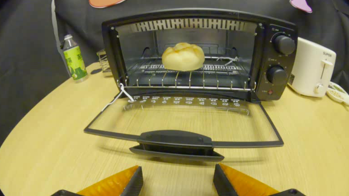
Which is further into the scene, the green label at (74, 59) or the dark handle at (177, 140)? green label
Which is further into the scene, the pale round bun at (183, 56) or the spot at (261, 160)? pale round bun at (183, 56)
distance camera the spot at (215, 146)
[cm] 12.7
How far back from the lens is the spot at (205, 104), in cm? 27.1
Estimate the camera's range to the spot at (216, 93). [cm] 27.1
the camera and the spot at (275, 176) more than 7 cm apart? yes
